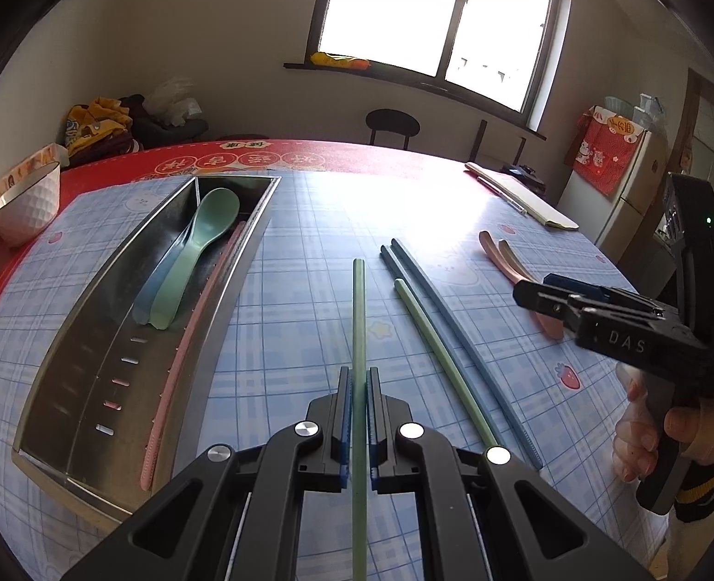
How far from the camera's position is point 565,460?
124 millimetres

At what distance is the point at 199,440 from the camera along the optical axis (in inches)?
4.29

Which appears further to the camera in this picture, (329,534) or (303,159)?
(303,159)

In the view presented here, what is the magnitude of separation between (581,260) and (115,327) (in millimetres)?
590

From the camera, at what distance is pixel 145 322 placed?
0.146m

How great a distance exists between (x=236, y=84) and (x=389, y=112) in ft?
2.227

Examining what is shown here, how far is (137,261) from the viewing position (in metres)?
0.159

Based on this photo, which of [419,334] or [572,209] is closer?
[419,334]

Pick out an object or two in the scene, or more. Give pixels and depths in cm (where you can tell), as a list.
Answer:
- green chopstick (359, 318)
- table (304, 272): 21.5 cm
- tray (249, 253)

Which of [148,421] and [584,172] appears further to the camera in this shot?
[584,172]

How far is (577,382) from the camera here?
0.574ft

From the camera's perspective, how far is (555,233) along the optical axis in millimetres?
425

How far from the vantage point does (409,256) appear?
0.246 m

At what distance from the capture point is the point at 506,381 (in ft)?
0.552

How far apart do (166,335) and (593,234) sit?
196.1 centimetres

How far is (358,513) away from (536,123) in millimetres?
2015

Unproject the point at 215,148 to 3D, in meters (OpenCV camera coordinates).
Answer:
(-0.264, -0.268, 0.435)

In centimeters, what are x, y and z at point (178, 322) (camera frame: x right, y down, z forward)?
(-11.5, 2.0, 15.7)
